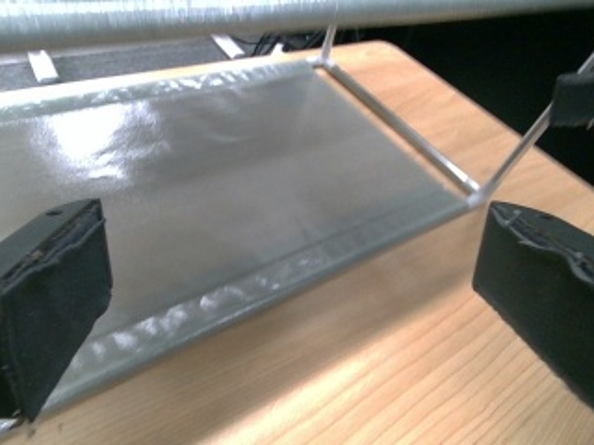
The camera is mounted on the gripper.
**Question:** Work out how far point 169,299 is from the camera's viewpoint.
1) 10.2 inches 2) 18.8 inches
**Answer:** 1

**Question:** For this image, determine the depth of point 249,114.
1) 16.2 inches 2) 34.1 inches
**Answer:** 1

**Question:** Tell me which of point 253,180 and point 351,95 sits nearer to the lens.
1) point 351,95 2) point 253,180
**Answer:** 2

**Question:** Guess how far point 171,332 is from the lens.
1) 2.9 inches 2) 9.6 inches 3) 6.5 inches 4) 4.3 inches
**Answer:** 2

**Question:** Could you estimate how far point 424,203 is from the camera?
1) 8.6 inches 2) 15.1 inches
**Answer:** 2

